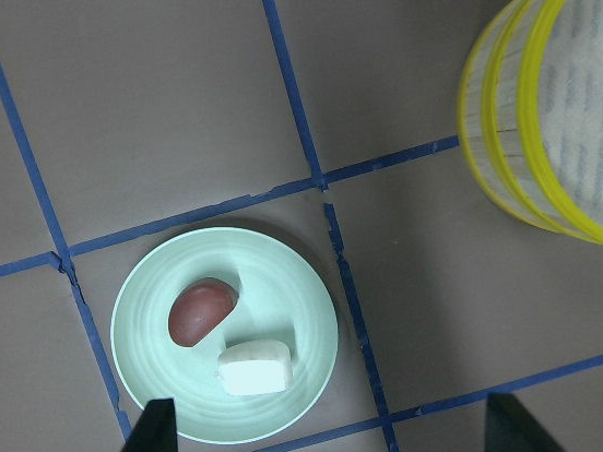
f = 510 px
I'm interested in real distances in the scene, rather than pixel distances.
pixel [579, 176] to pixel [424, 253] dist	15.0 centimetres
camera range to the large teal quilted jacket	Not in view
estimated depth of the red bun	42.4 centimetres
viewer distance to pixel [350, 227]	46.1 centimetres
depth at the white bun	42.9 centimetres
